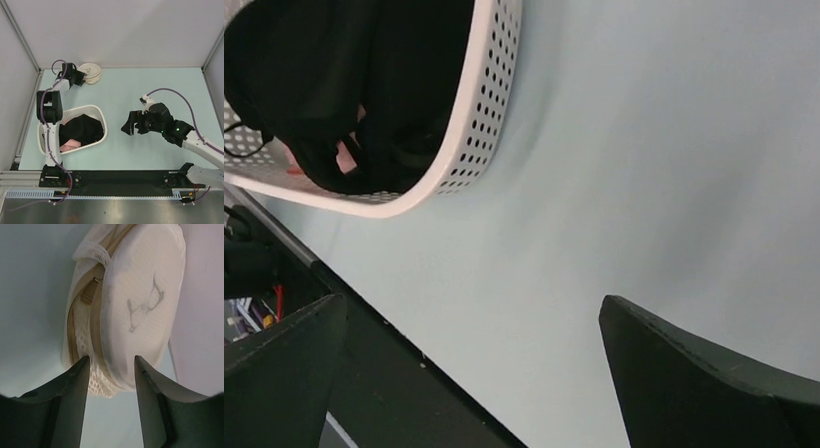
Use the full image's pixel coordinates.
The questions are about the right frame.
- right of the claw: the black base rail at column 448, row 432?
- no
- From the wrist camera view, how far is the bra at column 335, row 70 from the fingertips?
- around 24.9 centimeters
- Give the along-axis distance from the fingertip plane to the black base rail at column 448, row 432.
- around 3.6 centimeters
